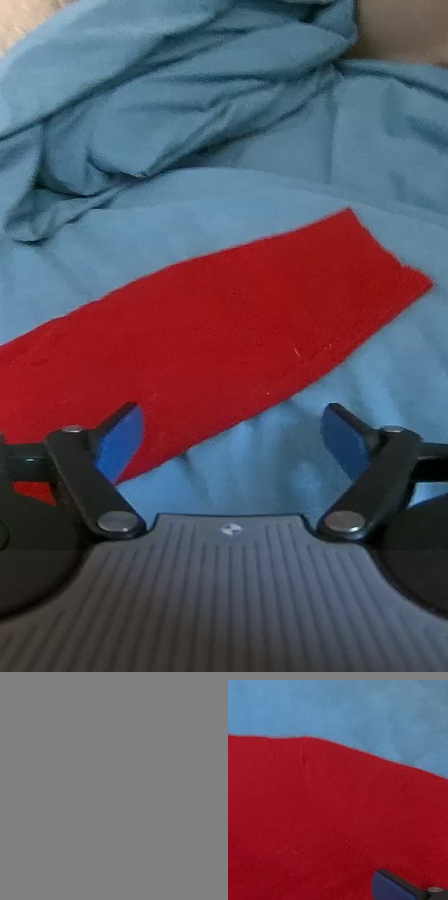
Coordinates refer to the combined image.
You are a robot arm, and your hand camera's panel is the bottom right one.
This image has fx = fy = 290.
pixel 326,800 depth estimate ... 10.0 in
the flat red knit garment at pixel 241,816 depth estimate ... 9.1 in
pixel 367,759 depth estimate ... 11.7 in
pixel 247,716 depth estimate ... 13.1 in
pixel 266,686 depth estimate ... 15.1 in
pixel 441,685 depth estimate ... 17.4 in
